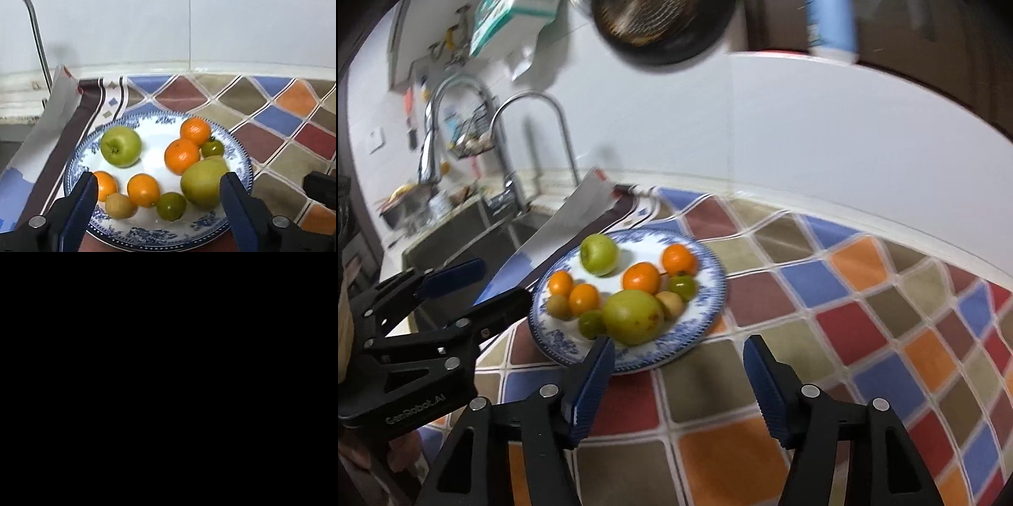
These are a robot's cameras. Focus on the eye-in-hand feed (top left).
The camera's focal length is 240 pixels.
1. How broad is the green apple at [120, 146]?
~0.048 meters
2. Tell me the distance from the camera to the green apple at [120, 146].
~0.259 meters
3. depth of the yellow-green pear-like fruit at [204, 182]
~0.207 meters
4. Distance from camera: which is greater, the kitchen counter at [307, 124] or the blue-and-white plate at [162, 235]?
the kitchen counter
